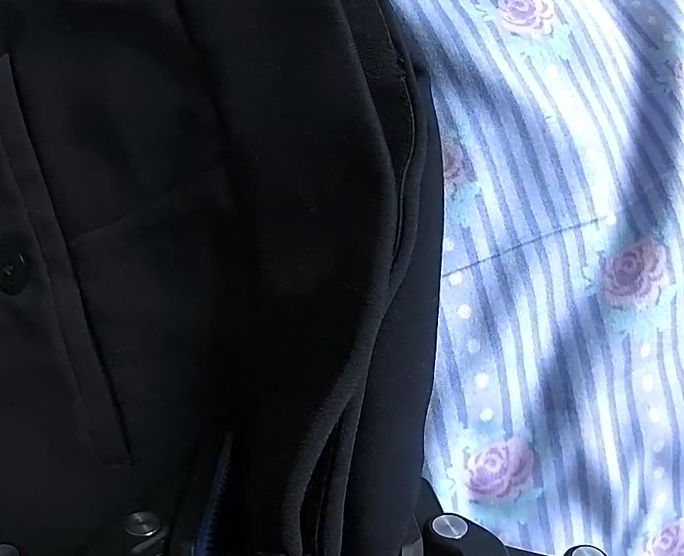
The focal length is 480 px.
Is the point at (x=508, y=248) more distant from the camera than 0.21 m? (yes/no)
no
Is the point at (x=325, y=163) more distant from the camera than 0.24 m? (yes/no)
no
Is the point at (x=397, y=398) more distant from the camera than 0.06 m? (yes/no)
yes
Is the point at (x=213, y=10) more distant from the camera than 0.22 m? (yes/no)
no
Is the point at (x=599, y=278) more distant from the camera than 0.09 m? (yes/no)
yes
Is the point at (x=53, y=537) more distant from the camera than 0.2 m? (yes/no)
no
